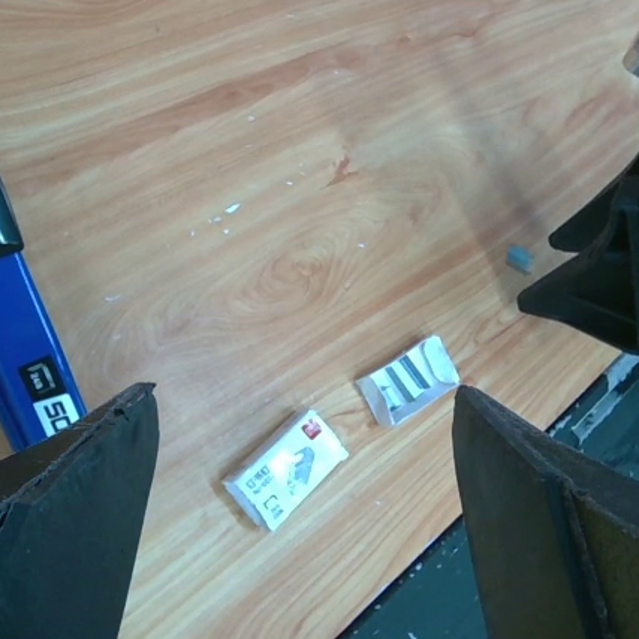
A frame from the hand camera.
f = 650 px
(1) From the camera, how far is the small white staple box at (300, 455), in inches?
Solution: 12.1 inches
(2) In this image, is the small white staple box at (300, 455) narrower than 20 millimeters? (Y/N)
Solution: N
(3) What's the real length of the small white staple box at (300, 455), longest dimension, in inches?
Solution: 2.2 inches
